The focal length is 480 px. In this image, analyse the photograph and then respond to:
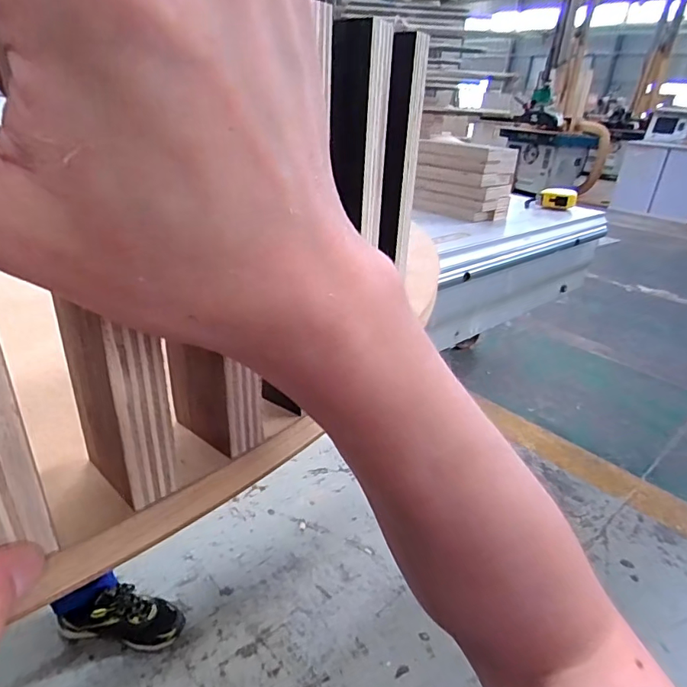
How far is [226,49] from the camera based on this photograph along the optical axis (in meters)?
0.094

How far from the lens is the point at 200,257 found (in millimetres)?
106

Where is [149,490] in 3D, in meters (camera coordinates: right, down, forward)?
(-0.069, 0.053, 0.173)

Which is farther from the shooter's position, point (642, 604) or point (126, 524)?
point (642, 604)

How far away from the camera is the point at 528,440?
5.522 feet

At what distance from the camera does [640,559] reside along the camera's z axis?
119.7 centimetres

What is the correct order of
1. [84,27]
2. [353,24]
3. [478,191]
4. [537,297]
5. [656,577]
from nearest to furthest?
[84,27] → [353,24] → [478,191] → [537,297] → [656,577]

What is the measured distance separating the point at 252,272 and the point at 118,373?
0.213 feet

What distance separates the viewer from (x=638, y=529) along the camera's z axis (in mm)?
1269

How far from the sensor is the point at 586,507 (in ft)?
4.593

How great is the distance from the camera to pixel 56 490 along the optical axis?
0.582ft

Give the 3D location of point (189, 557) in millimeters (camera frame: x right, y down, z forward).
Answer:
(-380, 529, 1195)

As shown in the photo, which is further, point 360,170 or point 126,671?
point 126,671

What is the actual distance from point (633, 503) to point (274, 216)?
5.308ft

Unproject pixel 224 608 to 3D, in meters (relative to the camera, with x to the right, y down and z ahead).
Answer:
(-0.268, 0.598, 1.091)

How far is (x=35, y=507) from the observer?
0.146 meters

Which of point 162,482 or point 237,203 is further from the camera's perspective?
point 162,482

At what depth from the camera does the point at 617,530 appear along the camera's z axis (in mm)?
1288

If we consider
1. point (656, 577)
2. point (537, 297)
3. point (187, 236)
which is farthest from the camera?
point (656, 577)

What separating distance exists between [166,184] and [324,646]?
44.49 inches

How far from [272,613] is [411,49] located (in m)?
1.144

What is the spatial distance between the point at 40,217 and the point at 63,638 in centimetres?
123.7

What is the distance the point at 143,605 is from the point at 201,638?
5.51 inches
